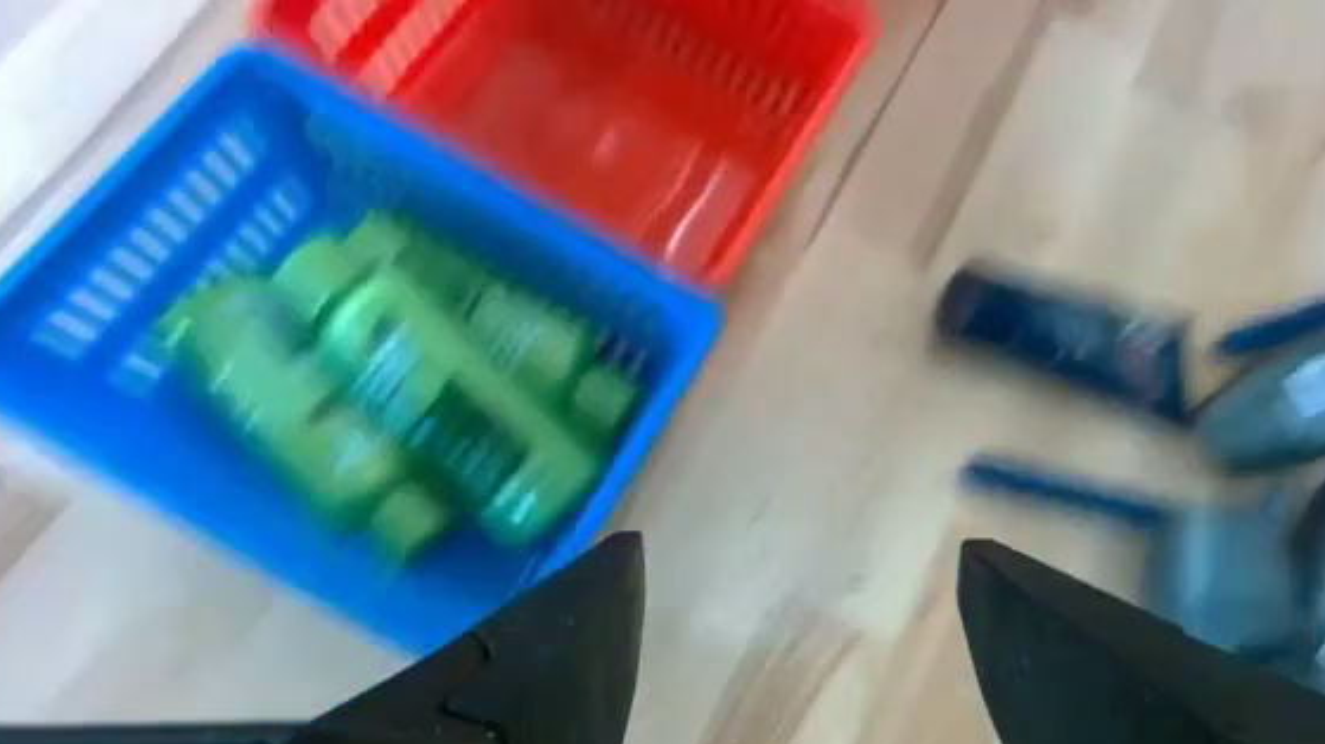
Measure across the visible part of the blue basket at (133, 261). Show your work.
Actual span ≈ 15.5 cm
Edges: (79, 200), (613, 508)
Span in pixels = √((613 - 79)² + (508 - 200)²) = 616 px
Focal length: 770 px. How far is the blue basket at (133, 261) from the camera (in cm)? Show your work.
Distance from the camera = focal length · actual span / span in pixels = 770 · 15.5 / 616 = 19.4 cm
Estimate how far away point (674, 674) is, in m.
0.247
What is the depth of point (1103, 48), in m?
0.349
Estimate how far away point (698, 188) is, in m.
0.288
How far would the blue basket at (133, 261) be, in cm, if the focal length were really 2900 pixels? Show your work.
Distance from the camera = focal length · actual span / span in pixels = 2900 · 15.5 / 616 = 73.0 cm
